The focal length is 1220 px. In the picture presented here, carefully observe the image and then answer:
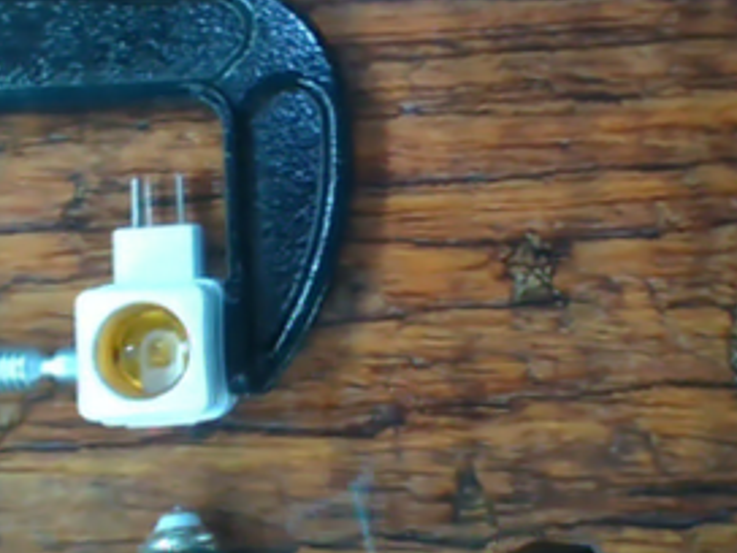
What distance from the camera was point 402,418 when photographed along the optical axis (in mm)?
412

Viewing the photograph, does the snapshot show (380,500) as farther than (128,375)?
Yes

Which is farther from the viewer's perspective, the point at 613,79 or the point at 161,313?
the point at 613,79

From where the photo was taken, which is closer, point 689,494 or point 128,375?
point 128,375

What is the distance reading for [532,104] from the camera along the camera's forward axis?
1.343 feet

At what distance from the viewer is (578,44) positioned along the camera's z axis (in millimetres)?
409

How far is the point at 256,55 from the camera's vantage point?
39.7 centimetres

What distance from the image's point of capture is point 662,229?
408mm

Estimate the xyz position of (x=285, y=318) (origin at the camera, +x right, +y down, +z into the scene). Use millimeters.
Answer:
(-27, 13, 395)

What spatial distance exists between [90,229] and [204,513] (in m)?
0.10

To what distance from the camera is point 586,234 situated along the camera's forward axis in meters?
0.41

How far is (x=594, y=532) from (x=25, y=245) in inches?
8.40

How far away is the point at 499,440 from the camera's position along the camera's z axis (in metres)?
0.41

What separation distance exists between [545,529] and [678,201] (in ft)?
0.39

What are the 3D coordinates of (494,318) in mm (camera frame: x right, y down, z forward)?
(42, 14, 410)

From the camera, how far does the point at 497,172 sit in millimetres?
410

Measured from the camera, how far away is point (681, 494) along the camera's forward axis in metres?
0.41

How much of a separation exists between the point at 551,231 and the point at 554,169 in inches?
0.83

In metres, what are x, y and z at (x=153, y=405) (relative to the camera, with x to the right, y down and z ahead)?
(-0.064, 0.038, 0.368)

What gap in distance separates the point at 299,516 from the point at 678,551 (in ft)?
0.41

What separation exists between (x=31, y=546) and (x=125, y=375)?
3.07 inches
